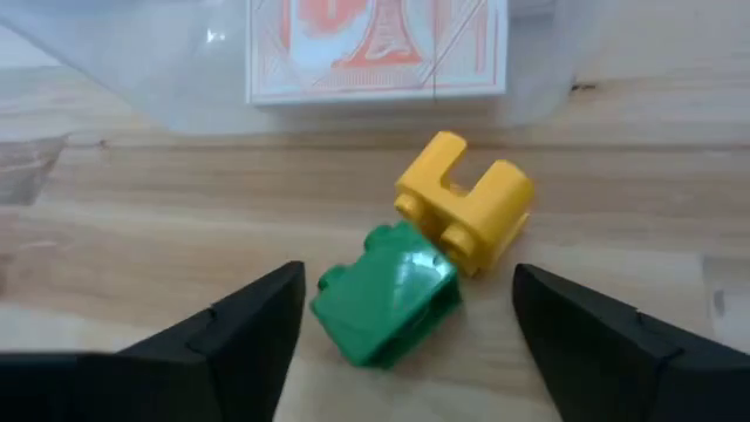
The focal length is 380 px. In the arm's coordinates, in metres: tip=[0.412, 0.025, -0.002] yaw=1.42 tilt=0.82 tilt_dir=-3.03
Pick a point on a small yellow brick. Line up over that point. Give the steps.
Small yellow brick: at (470, 205)
Going straight down, the gripper lands at: (411, 277)
Offset right in the image ≈ 0.018 m
Offset up in the image ≈ 0.012 m
Image right, in the arm's axes = (cos(yaw), sin(yaw)) = (cos(1.42), sin(1.42)) = (0.150, 0.989)
Image up, in the arm's axes = (-sin(yaw), cos(yaw)) = (-0.989, 0.150)
Move = offset right × image right + offset up × image up = 0.018 × (0.150, 0.989) + 0.012 × (-0.989, 0.150) = (-0.009, 0.020) m
New position = tip + move = (0.412, 0.025) + (-0.009, 0.020) = (0.403, 0.045) m
Length of the move = √((-0.009)² + 0.020²) = 0.022 m
Lined up before moving (within 0.02 m)? 0.022 ≥ 0.02, so no
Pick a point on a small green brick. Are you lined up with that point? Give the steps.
Small green brick: at (387, 294)
Going straight down, the gripper lands at: (411, 277)
Offset right in the image ≈ -0.003 m
Offset up in the image ≈ -0.009 m
Image right, in the arm's axes = (cos(yaw), sin(yaw)) = (cos(1.42), sin(1.42)) = (0.150, 0.989)
Image up, in the arm's axes = (-sin(yaw), cos(yaw)) = (-0.989, 0.150)
Move = offset right × image right + offset up × image up = -0.003 × (0.150, 0.989) + (-0.009) × (-0.989, 0.150) = (0.008, -0.004) m
New position = tip + move = (0.412, 0.025) + (0.008, -0.004) = (0.420, 0.021) m
Length of the move = √(0.008² + (-0.004)²) = 0.009 m
Lined up (within 0.02 m)? 0.009 < 0.02, so yes
